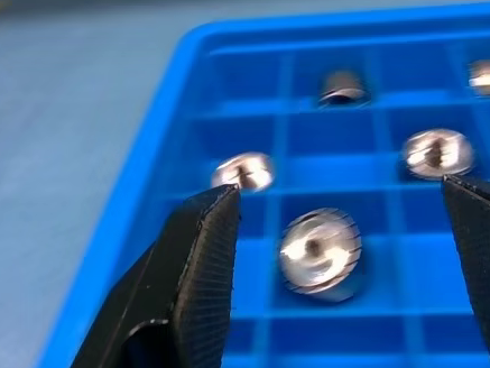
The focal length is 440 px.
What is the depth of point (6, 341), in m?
0.211
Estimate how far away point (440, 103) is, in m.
0.239
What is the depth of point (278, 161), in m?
0.233
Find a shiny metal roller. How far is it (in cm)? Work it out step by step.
Position in the image: (320, 251)
Opposite edges: (320, 209), (320, 299)
Size in the image = 299 - 209 = 90 px
Actual size: about 3.9 cm
Depth = focal length * actual size / size in the image = 440 * 3.9 / 90 = 19.1 cm
